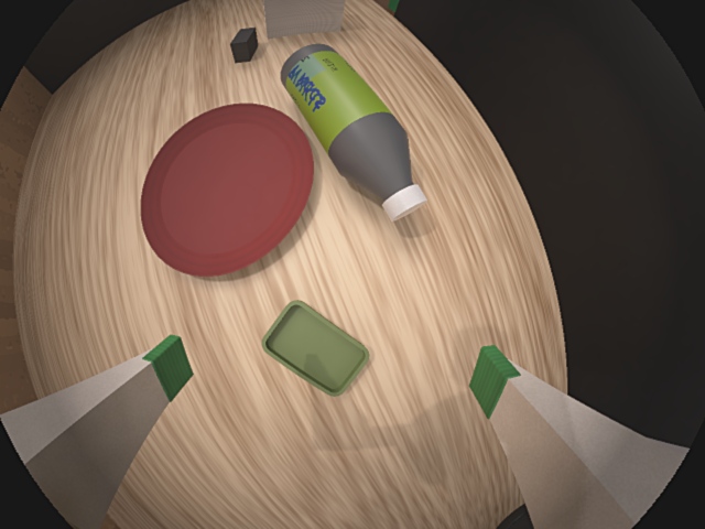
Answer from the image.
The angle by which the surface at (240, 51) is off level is 90°.
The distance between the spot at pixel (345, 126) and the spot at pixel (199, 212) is 5.2 in.
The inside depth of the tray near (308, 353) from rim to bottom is 0.3 in.
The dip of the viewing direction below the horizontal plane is 79°.
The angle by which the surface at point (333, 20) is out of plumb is 0°.
